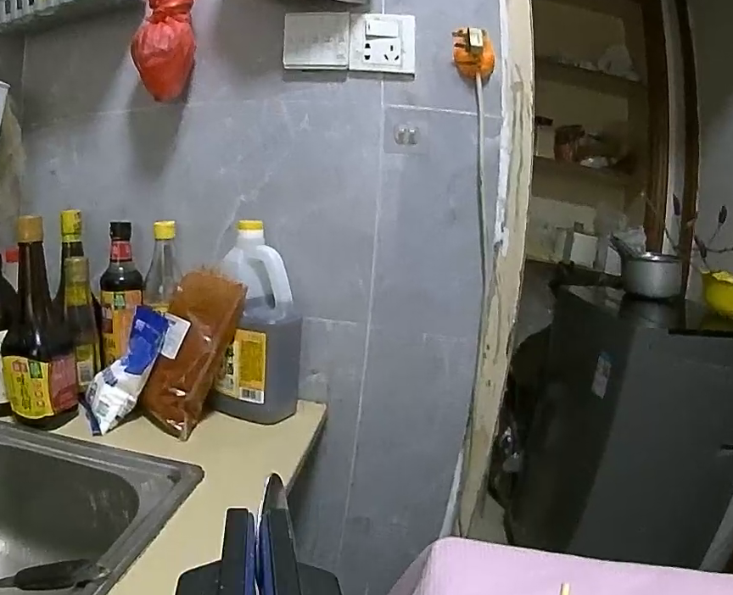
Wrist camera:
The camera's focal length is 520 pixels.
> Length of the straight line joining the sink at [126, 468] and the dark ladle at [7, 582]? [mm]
184 mm
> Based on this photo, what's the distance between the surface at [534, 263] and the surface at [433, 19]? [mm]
1397 mm
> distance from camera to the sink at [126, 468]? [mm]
488 mm
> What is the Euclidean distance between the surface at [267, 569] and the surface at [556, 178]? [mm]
2031 mm
